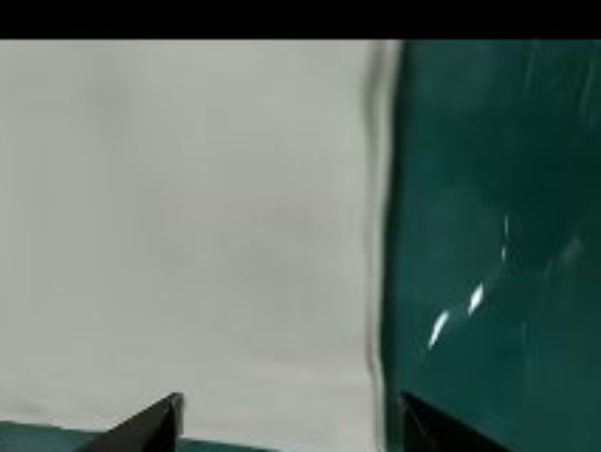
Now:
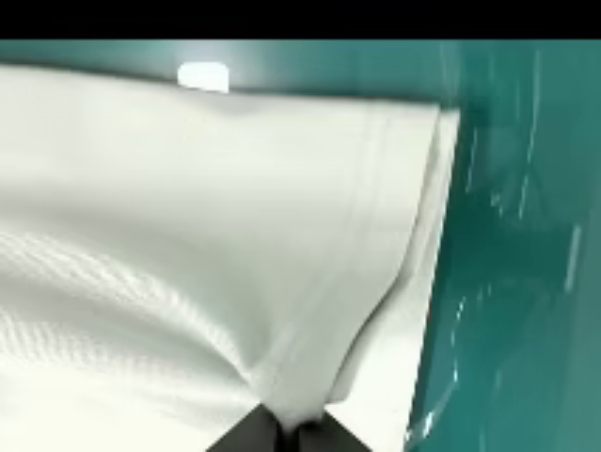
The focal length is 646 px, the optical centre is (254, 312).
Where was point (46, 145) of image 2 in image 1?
out of view
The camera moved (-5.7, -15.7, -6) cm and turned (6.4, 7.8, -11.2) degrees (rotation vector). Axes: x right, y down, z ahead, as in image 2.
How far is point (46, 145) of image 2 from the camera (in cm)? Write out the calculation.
In image 1: out of view, so can't triangulate
Depth ≈ 22.4 cm
